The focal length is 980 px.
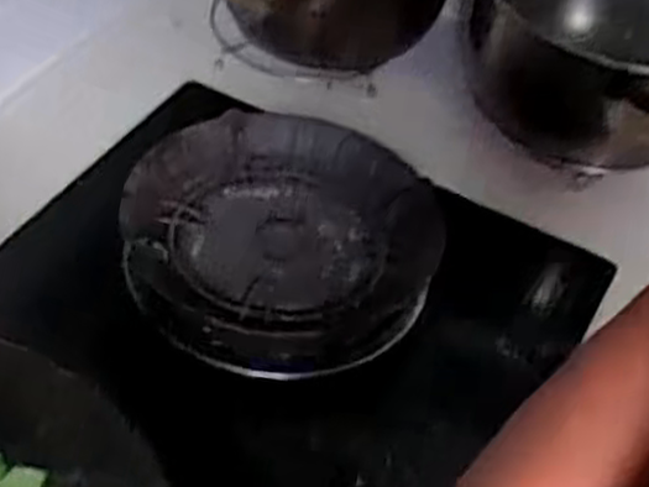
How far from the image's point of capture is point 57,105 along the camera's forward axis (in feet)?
3.478

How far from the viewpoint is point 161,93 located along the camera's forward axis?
109.3 cm

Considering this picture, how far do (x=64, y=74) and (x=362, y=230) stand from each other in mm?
411

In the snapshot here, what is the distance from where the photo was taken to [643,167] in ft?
2.996

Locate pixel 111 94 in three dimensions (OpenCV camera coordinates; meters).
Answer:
(-0.234, -0.162, 1.080)

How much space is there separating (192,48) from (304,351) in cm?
47.2

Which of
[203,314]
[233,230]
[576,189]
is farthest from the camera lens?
[576,189]

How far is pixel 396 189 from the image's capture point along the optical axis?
854mm

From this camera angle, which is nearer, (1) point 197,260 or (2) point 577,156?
(1) point 197,260

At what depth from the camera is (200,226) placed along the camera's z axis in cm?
80.2

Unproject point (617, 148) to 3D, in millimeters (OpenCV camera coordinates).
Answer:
(247, -78, 865)

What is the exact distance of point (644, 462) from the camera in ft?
1.104

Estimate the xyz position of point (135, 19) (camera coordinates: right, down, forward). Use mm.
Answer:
(-204, -239, 1068)

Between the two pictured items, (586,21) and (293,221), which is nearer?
(293,221)

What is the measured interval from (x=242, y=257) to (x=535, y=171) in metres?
0.308

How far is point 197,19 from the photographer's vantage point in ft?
3.535

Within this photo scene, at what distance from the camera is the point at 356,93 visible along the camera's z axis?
3.324ft

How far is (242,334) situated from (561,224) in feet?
1.263

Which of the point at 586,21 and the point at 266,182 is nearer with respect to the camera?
the point at 266,182

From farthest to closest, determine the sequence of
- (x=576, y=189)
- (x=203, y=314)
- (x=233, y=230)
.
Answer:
(x=576, y=189), (x=233, y=230), (x=203, y=314)

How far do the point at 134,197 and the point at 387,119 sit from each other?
345mm

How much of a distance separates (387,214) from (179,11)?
38.2 cm

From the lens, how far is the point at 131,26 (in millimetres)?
1055
